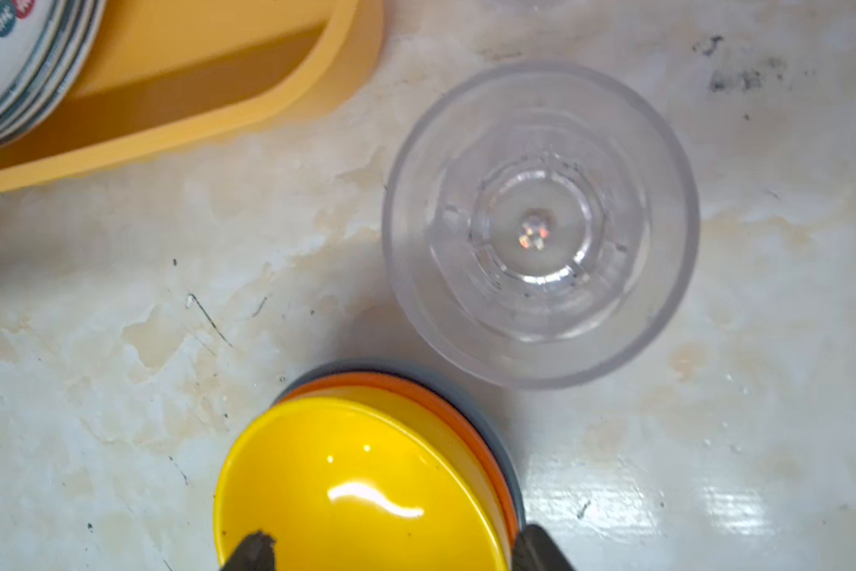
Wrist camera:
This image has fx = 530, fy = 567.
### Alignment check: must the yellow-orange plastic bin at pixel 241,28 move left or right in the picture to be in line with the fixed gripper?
right

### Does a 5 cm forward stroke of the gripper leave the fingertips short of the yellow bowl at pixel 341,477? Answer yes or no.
Yes.

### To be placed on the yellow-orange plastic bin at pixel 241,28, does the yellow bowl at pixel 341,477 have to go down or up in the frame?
up

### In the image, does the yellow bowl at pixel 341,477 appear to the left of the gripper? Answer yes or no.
Yes.

